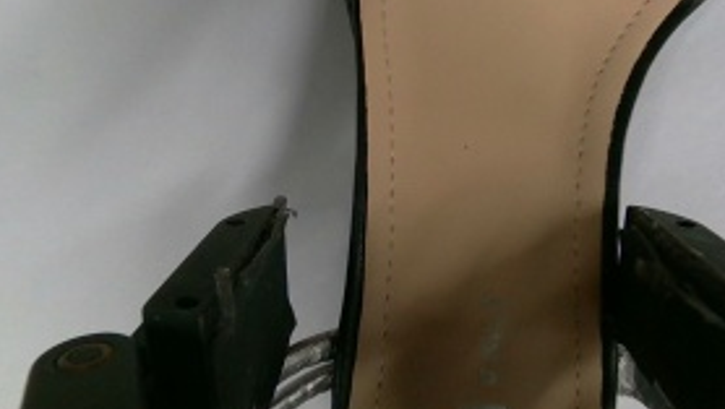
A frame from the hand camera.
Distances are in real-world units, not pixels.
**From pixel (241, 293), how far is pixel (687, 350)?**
2.4 inches.

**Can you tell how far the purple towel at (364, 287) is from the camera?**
Not in frame.

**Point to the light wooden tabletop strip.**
Not in frame.

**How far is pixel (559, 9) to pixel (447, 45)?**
0.7 inches.

